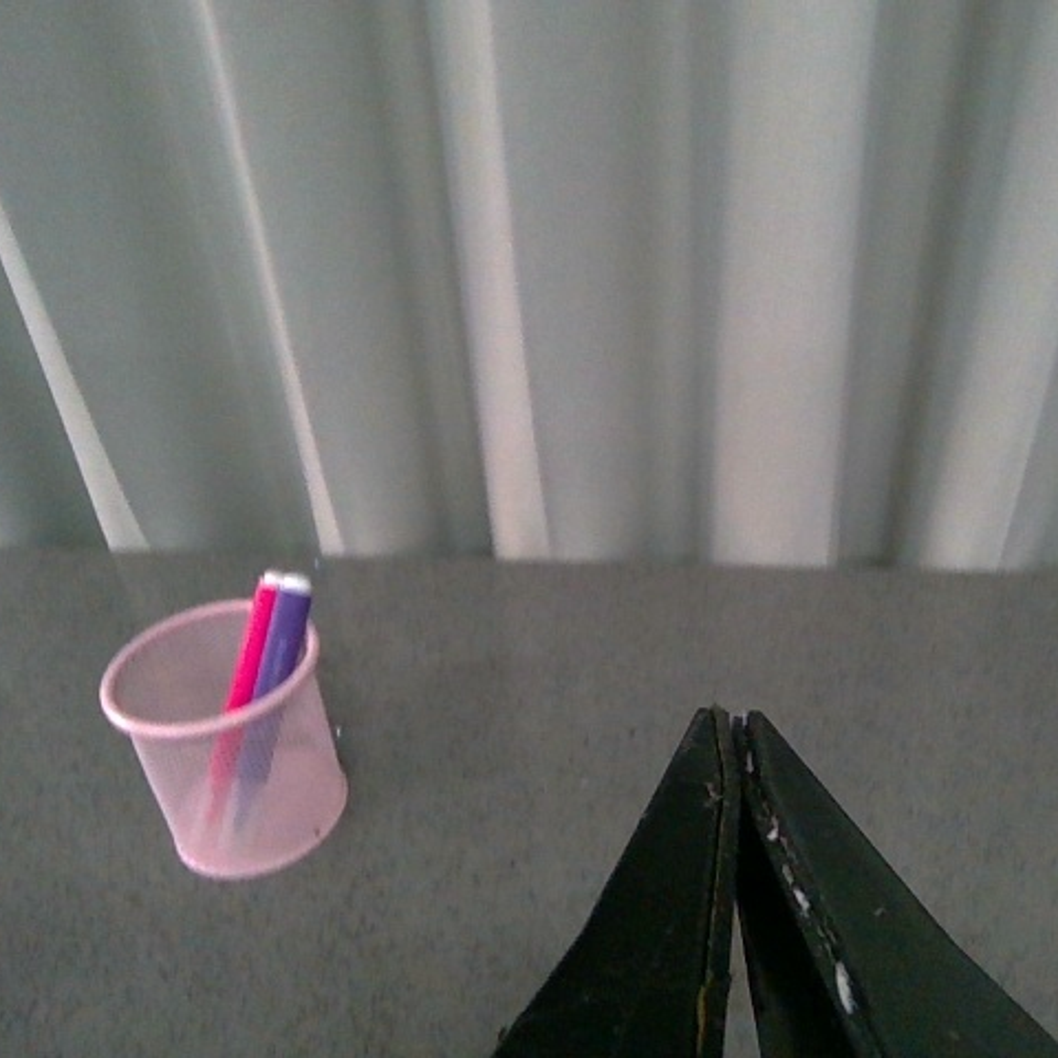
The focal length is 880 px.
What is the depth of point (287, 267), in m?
0.54
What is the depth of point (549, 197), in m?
0.52
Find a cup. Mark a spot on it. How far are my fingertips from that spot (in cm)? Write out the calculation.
Where the fingertips would meet: pixel (706, 736), depth: about 10.0 cm
Cup: pixel (247, 781), depth: about 38.5 cm
Ahead = object depth - fingertip depth = 38.5 - 10.0 = 28.5 cm
Right of the fingertips: about -18.0 cm
Down from the fingertips: about 8.4 cm
Distance = sqrt(ahead^2 + right^2 + down^2) = sqrt(28.5^2 + (-18.0)^2 + 8.4^2) = 34.7 cm
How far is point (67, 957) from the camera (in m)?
0.37
